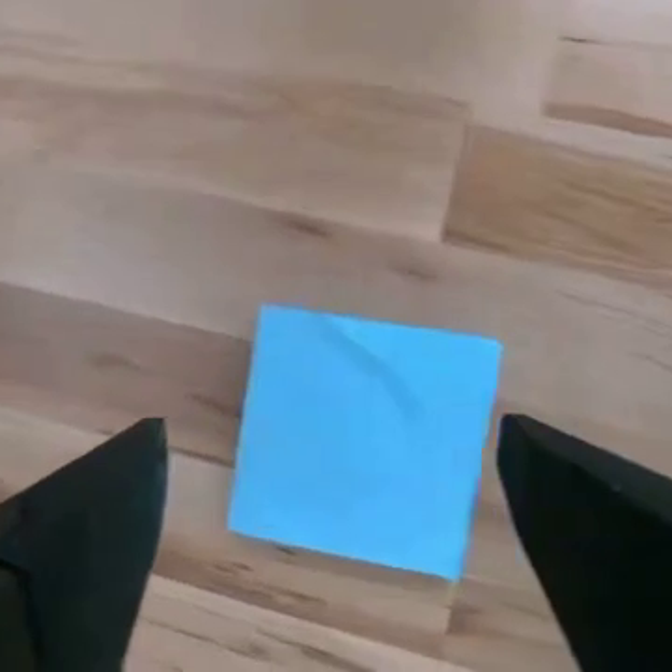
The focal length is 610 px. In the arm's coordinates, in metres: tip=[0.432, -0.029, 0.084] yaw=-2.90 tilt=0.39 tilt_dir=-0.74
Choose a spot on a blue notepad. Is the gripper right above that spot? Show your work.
Blue notepad: at (366, 439)
Going straight down, the gripper lands at: (376, 388)
Gap right in the picture ~ -0.003 m
Gap up in the picture ~ -0.017 m
Picture right, in the arm's axes = (cos(yaw), sin(yaw)) = (cos(-2.90), sin(-2.90)) = (-0.971, -0.239)
Picture up, in the arm's axes = (-sin(yaw), cos(yaw)) = (0.239, -0.971)
Move = gap right * picture right + gap up * picture up = -0.003 * (-0.971, -0.239) + (-0.017) * (0.239, -0.971) = (-0.001, 0.017) m
Target = tip + move = (0.432, -0.029) + (-0.001, 0.017) = (0.431, -0.012) m
Length of the move = sqrt((-0.001)**2 + 0.017**2) = 0.017 m
Lined up (within 0.02 m)? 0.017 < 0.02, so yes
